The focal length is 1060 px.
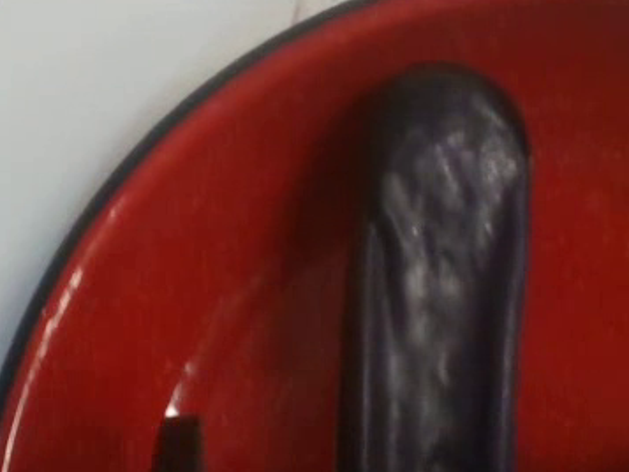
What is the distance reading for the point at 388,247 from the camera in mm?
211

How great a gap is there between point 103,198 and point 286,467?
0.234ft

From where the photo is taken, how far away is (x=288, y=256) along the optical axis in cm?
24.1

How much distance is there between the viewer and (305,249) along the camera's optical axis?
241 mm

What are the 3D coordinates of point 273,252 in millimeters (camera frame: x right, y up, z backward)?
(-9, -4, -240)

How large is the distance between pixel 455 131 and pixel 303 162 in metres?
0.038

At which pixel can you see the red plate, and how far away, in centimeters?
(184,312), 23.4 centimeters

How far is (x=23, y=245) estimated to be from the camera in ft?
0.798

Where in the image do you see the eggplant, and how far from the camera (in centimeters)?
(439,295), 20.9 centimeters

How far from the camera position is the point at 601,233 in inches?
9.67

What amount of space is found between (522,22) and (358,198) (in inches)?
2.01

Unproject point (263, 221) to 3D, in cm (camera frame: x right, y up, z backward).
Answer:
(-1.1, 0.3, -23.8)

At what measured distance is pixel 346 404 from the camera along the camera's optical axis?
0.210 meters

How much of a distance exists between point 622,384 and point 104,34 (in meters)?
0.144

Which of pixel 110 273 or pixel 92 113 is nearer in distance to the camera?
pixel 110 273

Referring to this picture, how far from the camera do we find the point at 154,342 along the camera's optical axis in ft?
0.760

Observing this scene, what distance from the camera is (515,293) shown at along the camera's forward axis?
8.33 inches

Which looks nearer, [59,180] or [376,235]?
[376,235]
